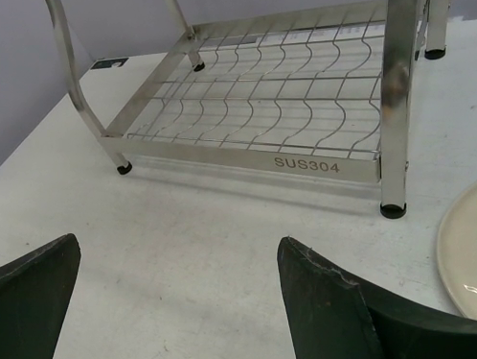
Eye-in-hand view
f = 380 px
Counting only the direction the gripper points, the round cream plate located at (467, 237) is ahead of the jaw tips by 3.9 inches.
Horizontally, the round cream plate is offset from the gripper to the right.
